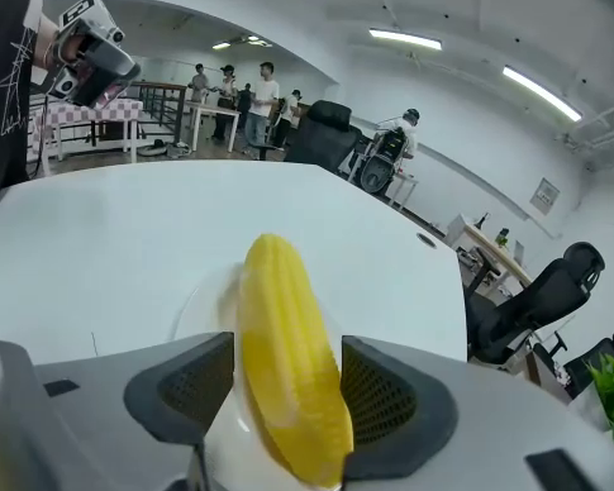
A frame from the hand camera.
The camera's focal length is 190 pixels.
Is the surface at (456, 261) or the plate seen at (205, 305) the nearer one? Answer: plate seen at (205, 305)
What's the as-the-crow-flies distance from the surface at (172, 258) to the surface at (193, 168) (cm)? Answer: 26.8
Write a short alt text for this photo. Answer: A robot gripper's jaws sit around a yellow object on a white table, with people and office chairs in the background.
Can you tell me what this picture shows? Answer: It shows a close view of two dark gripper jaws at a yellow item on a white table, in a bright white room with desks, chairs and several people.
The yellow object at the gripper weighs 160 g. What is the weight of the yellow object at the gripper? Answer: 160 g
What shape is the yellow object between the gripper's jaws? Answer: Long with a rounded tip
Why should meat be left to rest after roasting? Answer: Resting helps the meat hold on to its juices when it is cut.
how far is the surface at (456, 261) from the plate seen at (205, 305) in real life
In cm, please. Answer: 61.1
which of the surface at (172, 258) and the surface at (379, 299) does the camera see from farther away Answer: surface at (379, 299)
